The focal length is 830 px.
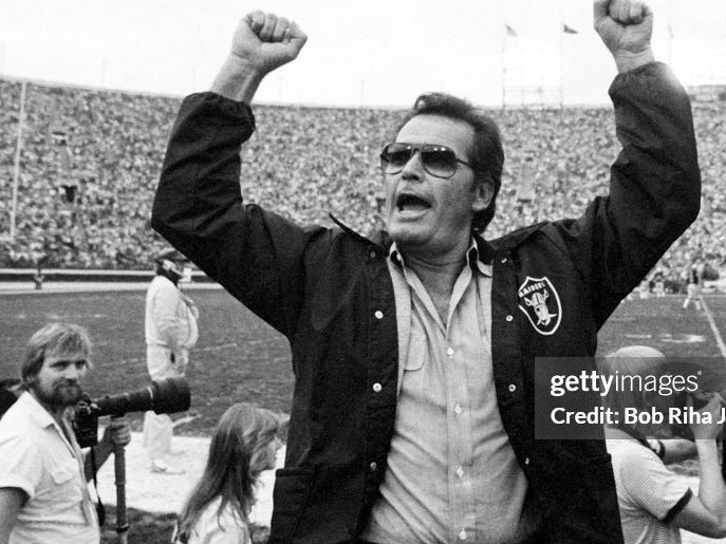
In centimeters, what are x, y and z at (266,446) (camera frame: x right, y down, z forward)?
(-37, 67, 321)

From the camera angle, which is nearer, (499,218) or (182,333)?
(182,333)

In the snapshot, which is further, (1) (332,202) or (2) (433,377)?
(1) (332,202)

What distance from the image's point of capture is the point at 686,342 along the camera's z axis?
15723mm

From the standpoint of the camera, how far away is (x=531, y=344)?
186cm

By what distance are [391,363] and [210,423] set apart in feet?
22.4

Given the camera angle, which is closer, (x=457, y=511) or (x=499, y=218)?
(x=457, y=511)

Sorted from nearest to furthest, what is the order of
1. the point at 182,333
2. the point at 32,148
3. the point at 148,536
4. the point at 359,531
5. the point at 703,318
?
the point at 359,531
the point at 148,536
the point at 182,333
the point at 703,318
the point at 32,148

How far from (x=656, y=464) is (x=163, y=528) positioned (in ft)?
11.6

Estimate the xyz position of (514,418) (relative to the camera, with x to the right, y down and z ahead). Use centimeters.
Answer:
(34, 33, 181)

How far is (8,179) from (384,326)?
43.3m

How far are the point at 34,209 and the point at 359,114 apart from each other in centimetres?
2153

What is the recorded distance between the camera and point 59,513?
10.0 ft

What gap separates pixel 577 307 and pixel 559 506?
1.49ft

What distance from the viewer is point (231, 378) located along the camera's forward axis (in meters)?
11.3

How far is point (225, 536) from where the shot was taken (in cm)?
286

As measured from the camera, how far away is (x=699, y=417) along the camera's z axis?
8.24 ft

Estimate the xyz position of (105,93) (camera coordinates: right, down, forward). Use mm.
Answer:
(-15177, -10547, 50577)

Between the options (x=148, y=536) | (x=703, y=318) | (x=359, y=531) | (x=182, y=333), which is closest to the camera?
(x=359, y=531)

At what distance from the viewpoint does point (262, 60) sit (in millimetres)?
1993

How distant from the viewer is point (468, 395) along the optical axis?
1.86 metres

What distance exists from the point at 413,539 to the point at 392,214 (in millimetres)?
759

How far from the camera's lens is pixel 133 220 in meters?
43.0
